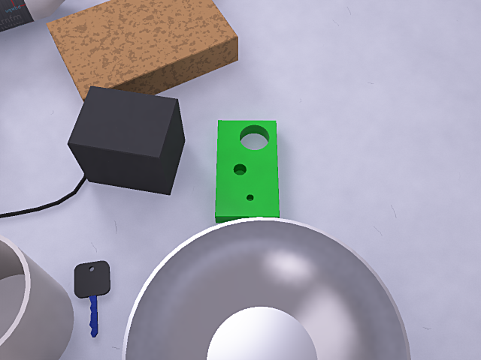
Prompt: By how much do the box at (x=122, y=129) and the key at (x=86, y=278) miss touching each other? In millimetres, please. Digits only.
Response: 68

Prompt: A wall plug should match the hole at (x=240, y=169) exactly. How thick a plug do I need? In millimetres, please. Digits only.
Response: 11

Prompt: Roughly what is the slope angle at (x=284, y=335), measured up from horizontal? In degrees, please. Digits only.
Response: 0

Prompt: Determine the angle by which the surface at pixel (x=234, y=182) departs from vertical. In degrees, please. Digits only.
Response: 90

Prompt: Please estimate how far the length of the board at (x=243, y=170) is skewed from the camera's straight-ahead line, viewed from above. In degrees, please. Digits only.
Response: 0

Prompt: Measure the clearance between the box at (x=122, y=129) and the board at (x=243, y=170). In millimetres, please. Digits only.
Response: 30

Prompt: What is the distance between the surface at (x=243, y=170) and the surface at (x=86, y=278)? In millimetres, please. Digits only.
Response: 160

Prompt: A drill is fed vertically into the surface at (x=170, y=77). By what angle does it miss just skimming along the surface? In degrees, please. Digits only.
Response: 0

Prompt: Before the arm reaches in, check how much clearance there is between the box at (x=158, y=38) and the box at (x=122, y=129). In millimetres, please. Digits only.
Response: 15

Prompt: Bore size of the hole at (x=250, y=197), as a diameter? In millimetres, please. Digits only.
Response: 6

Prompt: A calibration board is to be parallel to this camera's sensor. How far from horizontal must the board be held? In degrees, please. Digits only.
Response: 28

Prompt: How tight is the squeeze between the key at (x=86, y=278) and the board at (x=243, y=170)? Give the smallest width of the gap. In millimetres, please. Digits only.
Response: 94

